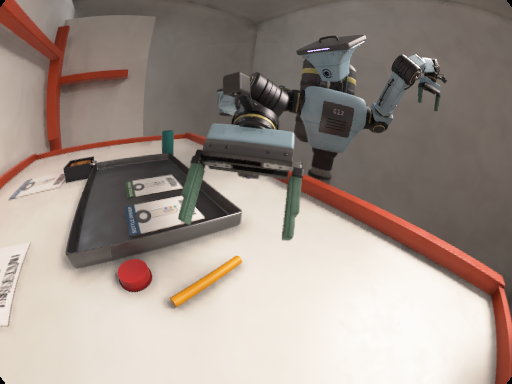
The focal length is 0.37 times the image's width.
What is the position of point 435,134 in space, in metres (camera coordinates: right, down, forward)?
(1.815, -0.581, 1.248)

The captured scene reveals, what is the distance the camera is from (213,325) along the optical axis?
0.625 feet

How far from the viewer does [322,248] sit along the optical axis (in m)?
0.359

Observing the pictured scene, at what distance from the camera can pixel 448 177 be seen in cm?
120.8

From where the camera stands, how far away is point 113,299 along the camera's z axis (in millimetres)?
183

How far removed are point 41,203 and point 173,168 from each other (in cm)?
53.0

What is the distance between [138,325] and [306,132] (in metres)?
0.900

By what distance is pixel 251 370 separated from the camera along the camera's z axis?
0.462 ft

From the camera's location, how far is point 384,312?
0.680ft

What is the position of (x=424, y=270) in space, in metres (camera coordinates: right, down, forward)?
(0.381, 0.178, 0.284)

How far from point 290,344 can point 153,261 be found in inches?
9.55

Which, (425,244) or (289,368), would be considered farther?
(425,244)

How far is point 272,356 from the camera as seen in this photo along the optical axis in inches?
6.26

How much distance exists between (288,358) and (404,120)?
2.256m

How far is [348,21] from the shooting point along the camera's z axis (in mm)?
1563

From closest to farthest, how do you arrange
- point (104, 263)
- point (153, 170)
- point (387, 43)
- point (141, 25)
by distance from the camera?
point (104, 263) < point (153, 170) < point (141, 25) < point (387, 43)

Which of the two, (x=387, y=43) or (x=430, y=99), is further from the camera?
(x=387, y=43)

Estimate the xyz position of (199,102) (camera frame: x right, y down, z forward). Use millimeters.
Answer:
(-946, -1499, 2850)

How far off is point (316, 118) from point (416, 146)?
63.61 inches

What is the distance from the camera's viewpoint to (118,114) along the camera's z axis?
147.4 centimetres

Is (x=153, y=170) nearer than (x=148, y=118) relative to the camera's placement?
Yes

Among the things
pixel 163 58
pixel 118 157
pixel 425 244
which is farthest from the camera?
pixel 163 58

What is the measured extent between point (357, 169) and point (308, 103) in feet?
5.608
